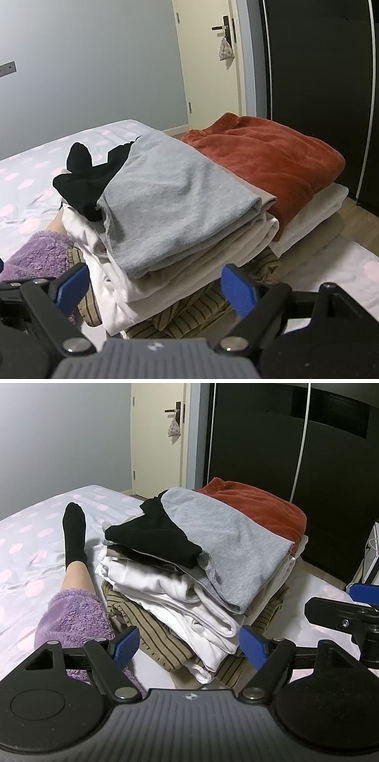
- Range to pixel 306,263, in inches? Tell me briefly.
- 19.5 inches, roughly.
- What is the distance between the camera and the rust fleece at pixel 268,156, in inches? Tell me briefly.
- Somewhere near 16.8 inches.
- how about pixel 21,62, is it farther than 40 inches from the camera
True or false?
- True.
